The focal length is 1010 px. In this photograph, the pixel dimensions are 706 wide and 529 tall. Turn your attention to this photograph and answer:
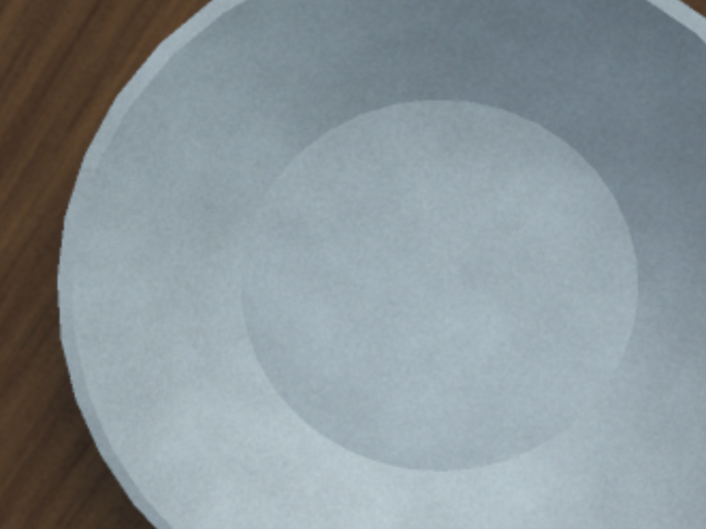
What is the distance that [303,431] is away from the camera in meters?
0.234

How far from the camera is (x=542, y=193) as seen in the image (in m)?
0.212

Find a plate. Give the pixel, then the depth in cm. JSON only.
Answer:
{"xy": [446, 289], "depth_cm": 22.1}

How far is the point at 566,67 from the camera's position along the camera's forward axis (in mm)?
196

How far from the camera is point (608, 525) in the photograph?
224 mm

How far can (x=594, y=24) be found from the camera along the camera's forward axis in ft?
0.612

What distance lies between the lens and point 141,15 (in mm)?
210

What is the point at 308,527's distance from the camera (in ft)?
0.760
